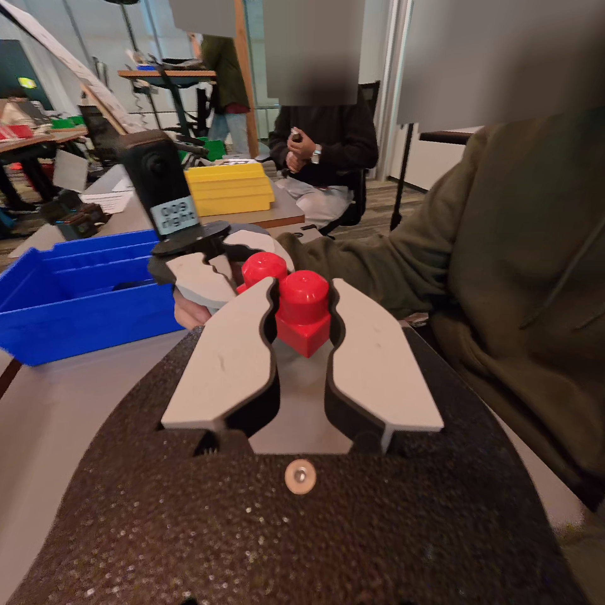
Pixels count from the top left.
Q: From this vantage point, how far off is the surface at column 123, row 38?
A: around 177.5 in
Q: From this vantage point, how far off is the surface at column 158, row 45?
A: around 183.8 in
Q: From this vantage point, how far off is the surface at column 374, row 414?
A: around 2.5 in
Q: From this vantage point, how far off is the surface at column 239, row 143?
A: around 124.3 in
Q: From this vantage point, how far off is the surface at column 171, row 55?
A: around 188.5 in
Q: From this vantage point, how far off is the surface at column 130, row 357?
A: around 15.0 in
